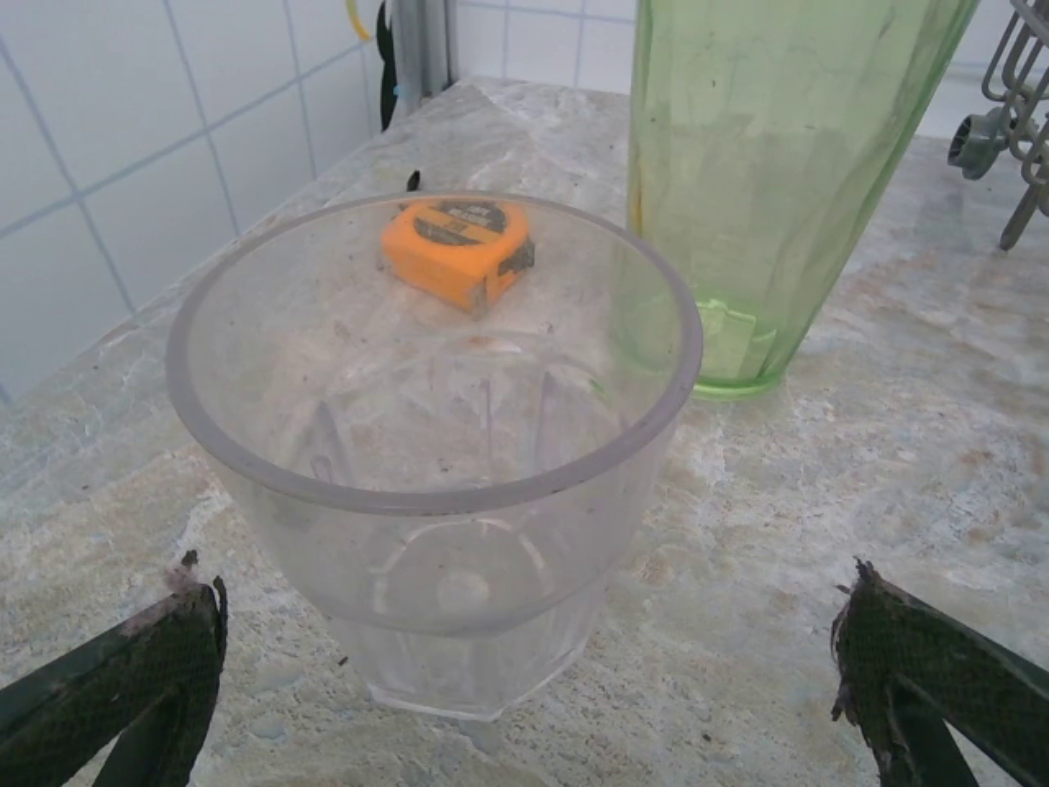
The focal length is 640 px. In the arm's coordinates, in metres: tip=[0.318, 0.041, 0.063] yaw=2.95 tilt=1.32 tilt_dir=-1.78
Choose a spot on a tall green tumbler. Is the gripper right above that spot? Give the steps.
Tall green tumbler: pixel (787, 181)
Where the gripper would land: (531, 617)
Offset right in the image ≈ 0.064 m
Offset up in the image ≈ 0.105 m
Image right, in the arm's axes = (cos(yaw), sin(yaw)) = (cos(2.95), sin(2.95)) = (-0.982, 0.190)
Image up, in the arm's axes = (-sin(yaw), cos(yaw)) = (-0.190, -0.982)
Move = offset right × image right + offset up × image up = 0.064 × (-0.982, 0.190) + 0.105 × (-0.190, -0.982) = (-0.083, -0.091) m
Target = tip + move = (0.318, 0.041) + (-0.083, -0.091) = (0.235, -0.050) m
Distance to move = √((-0.083)² + (-0.091)²) = 0.123 m
Lined up (within 0.02 m)? 0.123 ≥ 0.02, so no
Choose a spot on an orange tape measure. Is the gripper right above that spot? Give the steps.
Orange tape measure: pixel (459, 250)
Where the gripper would land: (531, 617)
Offset right in the image ≈ -0.016 m
Offset up in the image ≈ 0.075 m
Image right, in the arm's axes = (cos(yaw), sin(yaw)) = (cos(2.95), sin(2.95)) = (-0.982, 0.190)
Image up, in the arm's axes = (-sin(yaw), cos(yaw)) = (-0.190, -0.982)
Move = offset right × image right + offset up × image up = -0.016 × (-0.982, 0.190) + 0.075 × (-0.190, -0.982) = (0.001, -0.077) m
Target = tip + move = (0.318, 0.041) + (0.001, -0.077) = (0.319, -0.036) m
Distance to move = √(0.001² + (-0.077)²) = 0.077 m
Lined up (within 0.02 m)? 0.077 ≥ 0.02, so no
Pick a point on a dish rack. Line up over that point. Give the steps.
Dish rack: pixel (1013, 115)
Where the gripper would land: (531, 617)
Offset right in the image ≈ 0.258 m
Offset up in the image ≈ 0.298 m
Image right, in the arm's axes = (cos(yaw), sin(yaw)) = (cos(2.95), sin(2.95)) = (-0.982, 0.190)
Image up, in the arm's axes = (-sin(yaw), cos(yaw)) = (-0.190, -0.982)
Move = offset right × image right + offset up × image up = 0.258 × (-0.982, 0.190) + 0.298 × (-0.190, -0.982) = (-0.310, -0.244) m
Target = tip + move = (0.318, 0.041) + (-0.310, -0.244) = (0.008, -0.203) m
Distance to move = √((-0.310)² + (-0.244)²) = 0.395 m
Lined up before the move (within 0.02 m)? 0.395 ≥ 0.02, so no
